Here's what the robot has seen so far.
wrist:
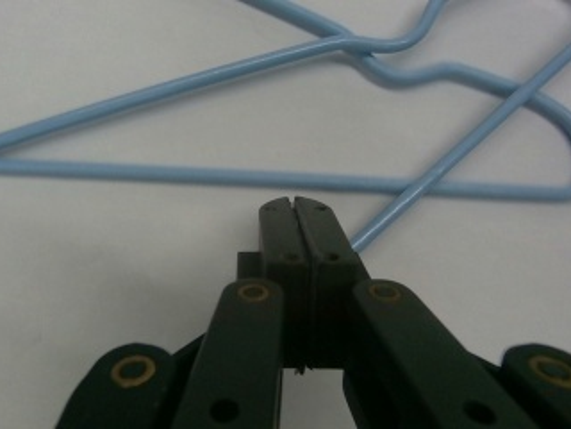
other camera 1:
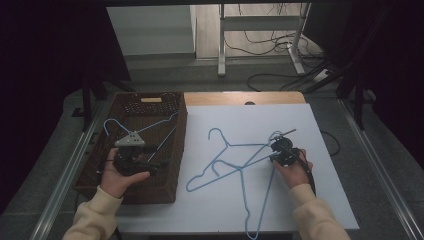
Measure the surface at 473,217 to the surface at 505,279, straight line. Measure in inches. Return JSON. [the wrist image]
{"estimate_in": 0.8}
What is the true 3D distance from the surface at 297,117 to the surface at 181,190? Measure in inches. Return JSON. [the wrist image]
{"estimate_in": 1.7}
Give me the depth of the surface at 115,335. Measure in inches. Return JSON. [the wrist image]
{"estimate_in": 4.3}
